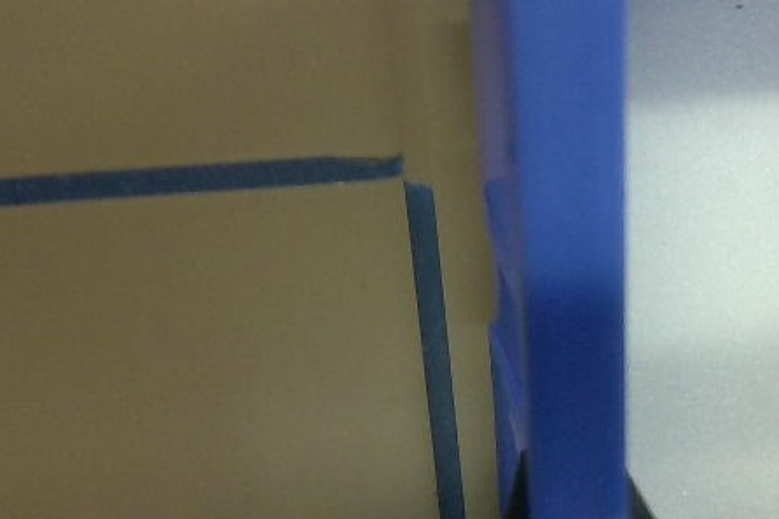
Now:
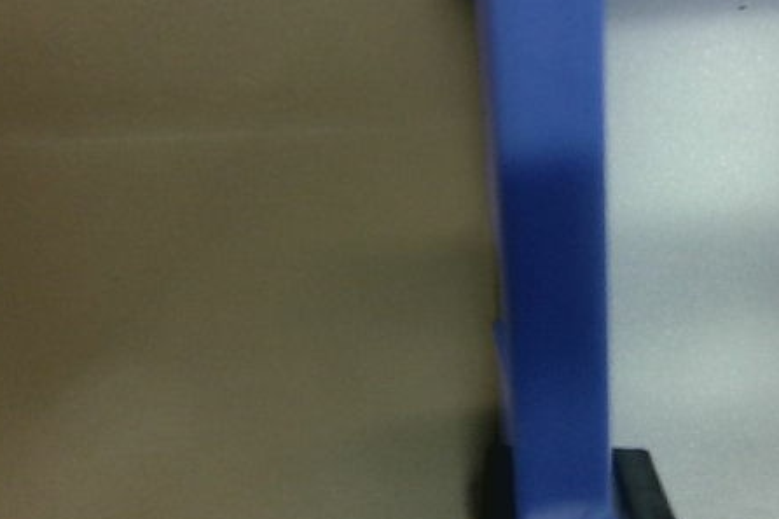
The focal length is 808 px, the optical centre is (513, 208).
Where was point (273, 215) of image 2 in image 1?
out of view
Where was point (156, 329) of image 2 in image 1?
out of view
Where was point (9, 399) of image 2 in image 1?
out of view
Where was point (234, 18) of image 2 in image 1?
out of view
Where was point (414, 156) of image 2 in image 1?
out of view
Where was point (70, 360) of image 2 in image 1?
out of view
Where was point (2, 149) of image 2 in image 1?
out of view
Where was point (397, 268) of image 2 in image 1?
out of view
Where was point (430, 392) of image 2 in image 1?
out of view
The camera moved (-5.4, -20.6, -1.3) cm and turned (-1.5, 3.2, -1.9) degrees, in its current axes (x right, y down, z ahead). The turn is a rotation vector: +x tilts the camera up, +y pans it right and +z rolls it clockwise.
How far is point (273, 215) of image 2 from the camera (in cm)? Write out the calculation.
Same point in image 1: out of view, so can't triangulate
Estimated depth: about 22.3 cm
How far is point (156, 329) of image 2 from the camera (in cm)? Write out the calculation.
Same point in image 1: out of view, so can't triangulate
Estimated depth: about 22.9 cm
